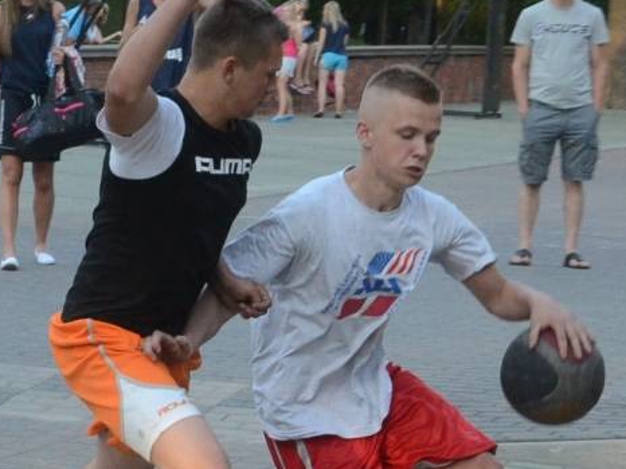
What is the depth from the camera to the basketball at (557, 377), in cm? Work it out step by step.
Opposite edges: (499, 378), (606, 378)
Physical size across the view ≈ 26.6 cm
Apparent size = 606 − 499 = 107 px
Focal length ≈ 2080 px
Depth = focal length × physical size / apparent size = 2080 × 26.6 / 107 = 517.1 cm
